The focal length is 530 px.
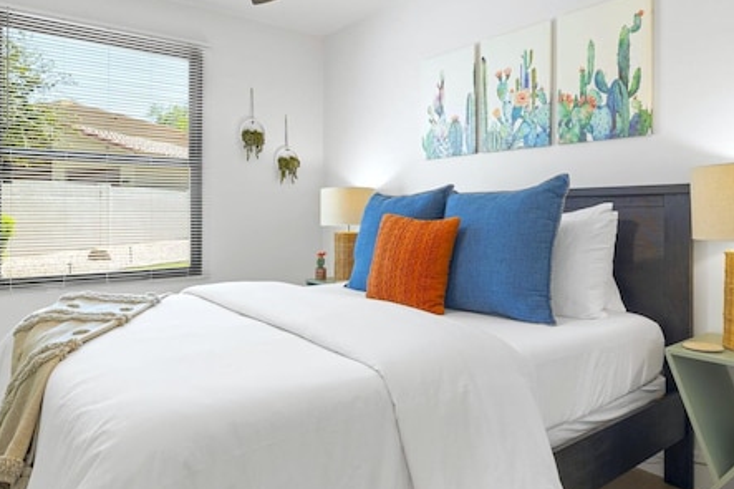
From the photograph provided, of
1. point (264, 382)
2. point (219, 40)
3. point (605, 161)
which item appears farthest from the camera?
point (219, 40)

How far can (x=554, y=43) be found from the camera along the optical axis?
8.60 feet

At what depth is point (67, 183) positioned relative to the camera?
311 centimetres

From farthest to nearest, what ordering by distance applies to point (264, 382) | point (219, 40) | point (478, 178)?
point (219, 40), point (478, 178), point (264, 382)

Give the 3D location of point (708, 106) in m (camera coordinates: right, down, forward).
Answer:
(1.35, -0.55, 2.17)

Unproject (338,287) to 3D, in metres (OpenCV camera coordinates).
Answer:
(-0.15, 0.23, 2.82)

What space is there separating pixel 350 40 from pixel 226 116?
3.63ft

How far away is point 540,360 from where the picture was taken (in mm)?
1657

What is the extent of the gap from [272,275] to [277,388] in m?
2.88

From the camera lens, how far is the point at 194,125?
11.8 feet

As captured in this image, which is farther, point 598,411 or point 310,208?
point 310,208

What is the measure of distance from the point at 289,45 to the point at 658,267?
301cm

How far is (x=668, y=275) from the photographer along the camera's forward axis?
2.23 m

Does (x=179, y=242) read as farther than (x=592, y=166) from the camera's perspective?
Yes

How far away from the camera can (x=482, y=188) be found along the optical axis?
301 centimetres

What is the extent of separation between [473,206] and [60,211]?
2.42 meters

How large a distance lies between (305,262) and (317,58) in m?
1.64

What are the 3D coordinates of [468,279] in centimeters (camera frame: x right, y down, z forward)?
(40, 14, 218)

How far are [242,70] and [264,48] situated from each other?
262mm

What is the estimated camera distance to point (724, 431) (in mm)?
1984

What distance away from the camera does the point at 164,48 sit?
343 centimetres

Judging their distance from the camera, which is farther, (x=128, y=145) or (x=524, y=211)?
(x=128, y=145)

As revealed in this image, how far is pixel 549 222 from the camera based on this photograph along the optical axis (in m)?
2.08
